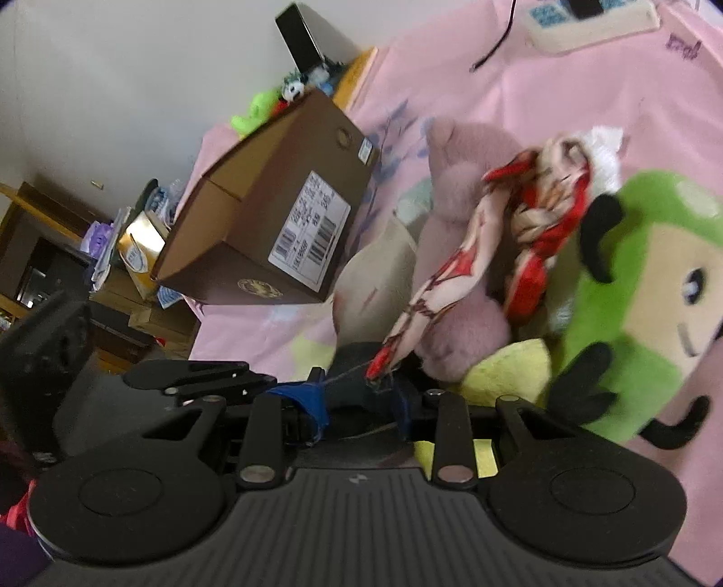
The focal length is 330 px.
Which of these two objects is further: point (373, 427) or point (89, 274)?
point (89, 274)

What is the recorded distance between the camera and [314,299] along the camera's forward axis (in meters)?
0.302

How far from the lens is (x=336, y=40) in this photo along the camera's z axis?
22.76 inches

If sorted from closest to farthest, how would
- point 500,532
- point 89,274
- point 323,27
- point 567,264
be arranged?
point 500,532, point 567,264, point 323,27, point 89,274

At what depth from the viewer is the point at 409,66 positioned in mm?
440

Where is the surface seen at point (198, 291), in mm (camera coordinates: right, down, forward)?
(-205, -4, 393)

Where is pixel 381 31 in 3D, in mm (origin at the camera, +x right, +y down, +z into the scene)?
(42, -541, 539)

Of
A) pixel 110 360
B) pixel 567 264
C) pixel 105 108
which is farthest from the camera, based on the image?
pixel 110 360

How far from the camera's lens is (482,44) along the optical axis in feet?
1.118

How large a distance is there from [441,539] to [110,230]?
5.064 feet

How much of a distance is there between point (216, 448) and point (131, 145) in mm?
1441

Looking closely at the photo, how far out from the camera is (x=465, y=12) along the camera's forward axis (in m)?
0.417

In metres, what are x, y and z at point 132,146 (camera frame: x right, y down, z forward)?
(-0.910, -0.588, 1.023)

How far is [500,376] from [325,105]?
309mm

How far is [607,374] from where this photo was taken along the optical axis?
0.293ft

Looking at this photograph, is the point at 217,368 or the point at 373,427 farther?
the point at 217,368

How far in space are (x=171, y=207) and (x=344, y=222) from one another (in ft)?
2.888

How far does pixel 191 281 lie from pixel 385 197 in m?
0.236

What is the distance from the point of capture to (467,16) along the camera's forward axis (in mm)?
405

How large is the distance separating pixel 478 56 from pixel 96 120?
1.346 m

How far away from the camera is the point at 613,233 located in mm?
97

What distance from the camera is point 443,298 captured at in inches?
4.75

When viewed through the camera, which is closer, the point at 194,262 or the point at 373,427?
the point at 373,427
